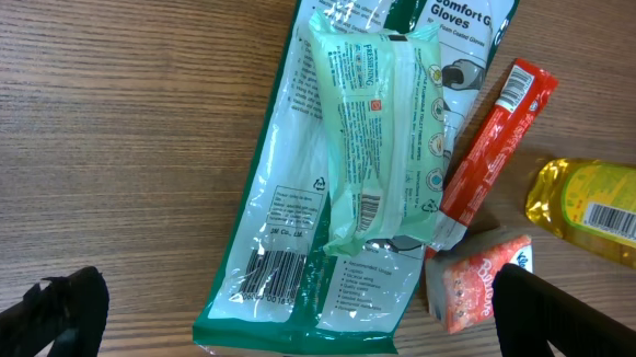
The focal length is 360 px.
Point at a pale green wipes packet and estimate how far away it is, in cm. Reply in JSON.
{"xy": [379, 71], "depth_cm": 17.9}
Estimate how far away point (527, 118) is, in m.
0.243
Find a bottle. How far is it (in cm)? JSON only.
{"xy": [593, 197], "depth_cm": 23.2}
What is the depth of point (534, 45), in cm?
25.4
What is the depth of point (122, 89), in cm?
18.3
